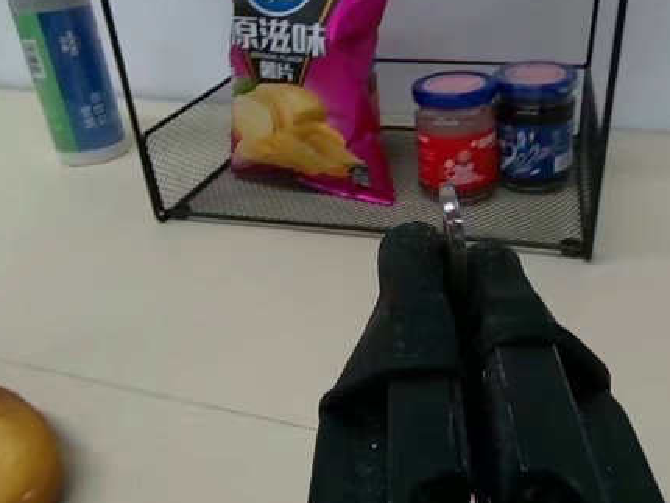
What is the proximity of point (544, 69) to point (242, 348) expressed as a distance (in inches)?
10.82

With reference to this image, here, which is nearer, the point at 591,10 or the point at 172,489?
the point at 172,489

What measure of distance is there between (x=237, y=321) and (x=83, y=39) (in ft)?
0.985

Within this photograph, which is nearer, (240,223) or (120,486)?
(120,486)

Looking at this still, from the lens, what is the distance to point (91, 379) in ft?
1.017

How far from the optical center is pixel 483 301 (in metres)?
0.077

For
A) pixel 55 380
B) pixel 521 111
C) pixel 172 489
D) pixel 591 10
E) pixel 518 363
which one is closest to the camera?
pixel 518 363

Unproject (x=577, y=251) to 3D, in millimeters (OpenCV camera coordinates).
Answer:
(145, 0, 356)

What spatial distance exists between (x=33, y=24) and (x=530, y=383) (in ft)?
1.708

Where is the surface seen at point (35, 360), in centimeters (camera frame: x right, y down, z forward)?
(-15.1, 5.5, 32.6)

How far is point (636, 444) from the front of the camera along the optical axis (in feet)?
0.201

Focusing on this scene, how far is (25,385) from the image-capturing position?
31.0cm

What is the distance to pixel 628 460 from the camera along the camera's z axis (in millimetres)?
60

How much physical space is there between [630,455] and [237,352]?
0.885ft

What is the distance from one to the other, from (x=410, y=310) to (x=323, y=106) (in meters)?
0.341

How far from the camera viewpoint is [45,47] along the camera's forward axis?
0.488m

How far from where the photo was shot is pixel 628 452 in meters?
0.061

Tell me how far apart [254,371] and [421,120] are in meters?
0.201

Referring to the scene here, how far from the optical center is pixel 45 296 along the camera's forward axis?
0.374 metres

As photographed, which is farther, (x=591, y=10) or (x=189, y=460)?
(x=591, y=10)

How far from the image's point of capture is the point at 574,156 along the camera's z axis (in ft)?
1.514

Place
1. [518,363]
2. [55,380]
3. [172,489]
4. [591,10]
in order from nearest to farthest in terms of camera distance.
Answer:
[518,363] < [172,489] < [55,380] < [591,10]

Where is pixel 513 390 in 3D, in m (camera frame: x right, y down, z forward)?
(0.018, 0.014, 0.062)
